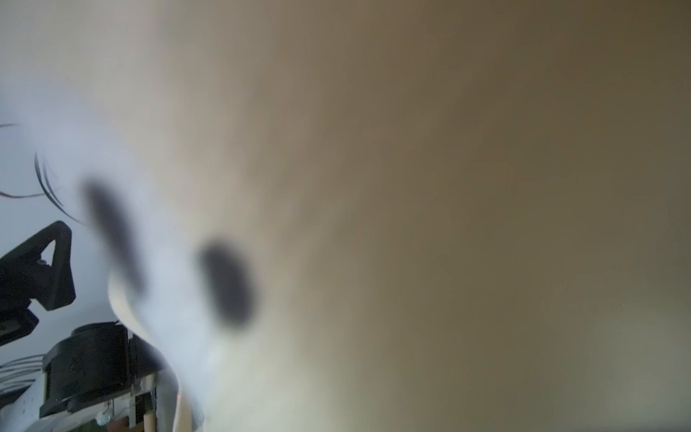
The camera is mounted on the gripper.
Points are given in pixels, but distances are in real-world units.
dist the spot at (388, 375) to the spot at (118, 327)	17.3 in.
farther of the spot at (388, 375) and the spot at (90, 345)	The spot at (90, 345).
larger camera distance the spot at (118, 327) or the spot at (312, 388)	The spot at (118, 327).
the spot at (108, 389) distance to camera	12.6 in.
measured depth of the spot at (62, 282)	9.2 in.
